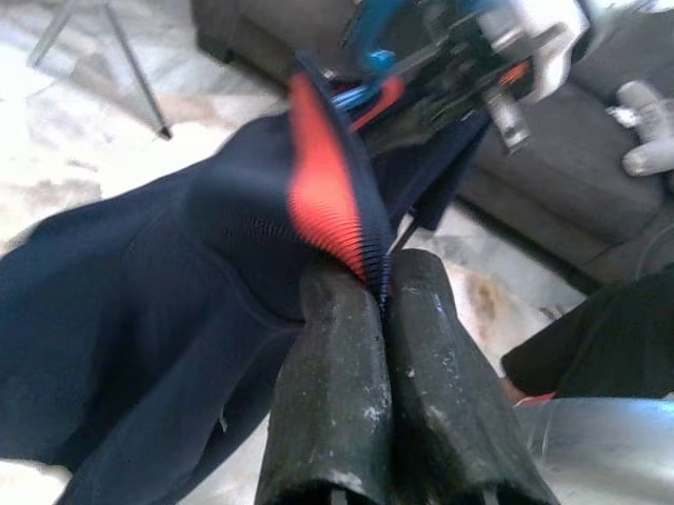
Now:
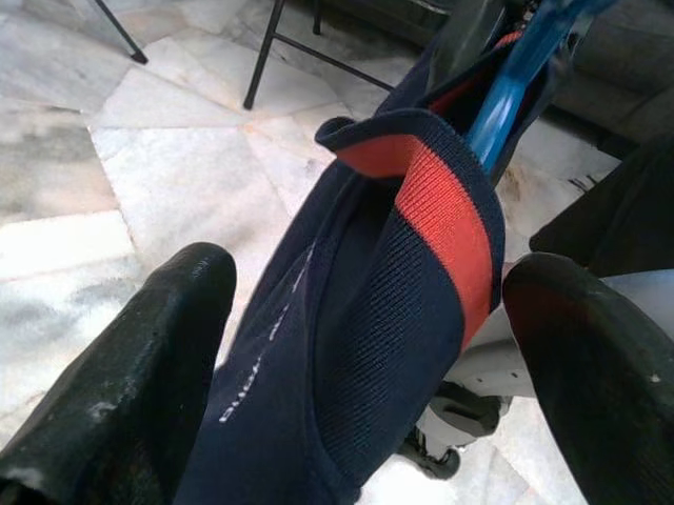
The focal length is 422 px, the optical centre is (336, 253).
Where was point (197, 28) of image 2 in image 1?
[221, 119]
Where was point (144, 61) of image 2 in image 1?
[169, 137]
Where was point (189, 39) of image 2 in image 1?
[212, 126]
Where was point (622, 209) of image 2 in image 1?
[588, 340]
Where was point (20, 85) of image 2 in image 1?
[50, 138]
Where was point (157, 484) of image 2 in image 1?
on the gripper
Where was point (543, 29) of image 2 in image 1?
moved
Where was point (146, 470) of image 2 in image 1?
on the gripper
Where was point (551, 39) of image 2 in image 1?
moved
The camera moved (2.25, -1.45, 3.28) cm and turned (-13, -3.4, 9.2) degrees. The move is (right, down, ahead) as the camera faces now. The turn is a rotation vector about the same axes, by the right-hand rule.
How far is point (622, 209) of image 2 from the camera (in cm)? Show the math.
Match in image 1: (588, 340)
Lens distortion: small
With the camera's turn undone = (588, 340) rotated by (13, 3.4, -9.2) degrees = (624, 200)
Disparity in y = 200 - 209 = -9 px, too small to triangulate
Estimated depth ≈ 64.0 cm
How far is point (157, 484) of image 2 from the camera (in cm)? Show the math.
Match in image 1: it moves with the camera, so can't triangulate
Estimated depth ≈ 6.2 cm
